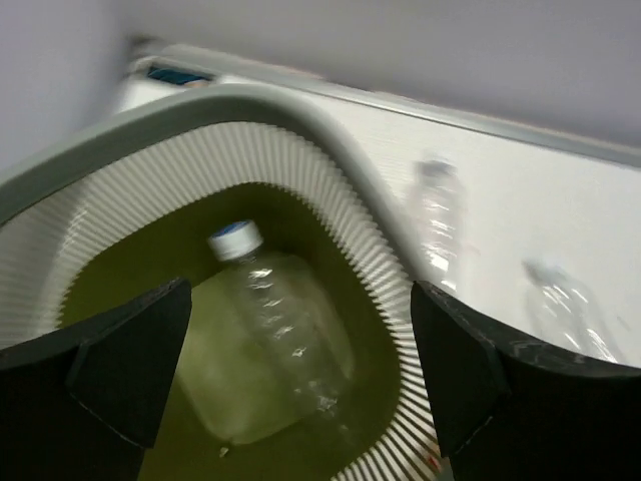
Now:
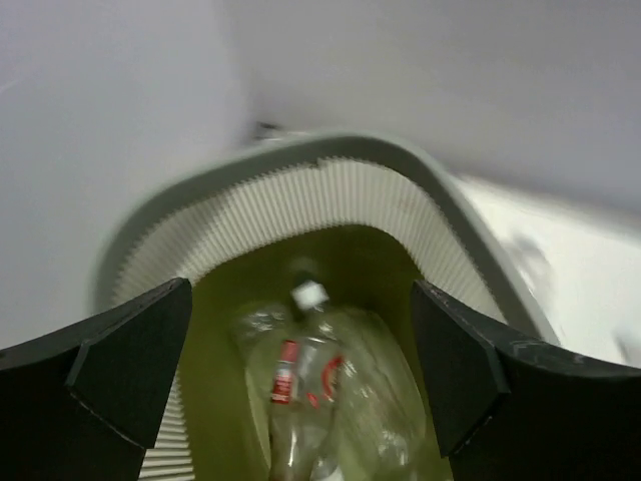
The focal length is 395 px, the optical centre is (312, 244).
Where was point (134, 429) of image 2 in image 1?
on the gripper
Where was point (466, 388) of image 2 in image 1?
on the gripper
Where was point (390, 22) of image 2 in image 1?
out of view
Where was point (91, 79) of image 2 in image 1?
out of view
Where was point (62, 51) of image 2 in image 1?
out of view
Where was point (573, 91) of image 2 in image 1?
out of view
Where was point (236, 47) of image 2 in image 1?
out of view
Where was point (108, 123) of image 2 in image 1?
out of view
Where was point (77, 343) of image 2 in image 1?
on the gripper
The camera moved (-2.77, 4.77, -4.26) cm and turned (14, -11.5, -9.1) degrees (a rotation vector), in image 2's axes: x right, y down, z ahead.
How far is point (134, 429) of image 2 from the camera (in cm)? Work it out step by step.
Same point in image 1: it moves with the camera, so can't triangulate
Depth by eye ≈ 10.5 cm
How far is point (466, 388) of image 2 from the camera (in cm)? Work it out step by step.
Same point in image 1: it moves with the camera, so can't triangulate
Depth by eye ≈ 9.4 cm
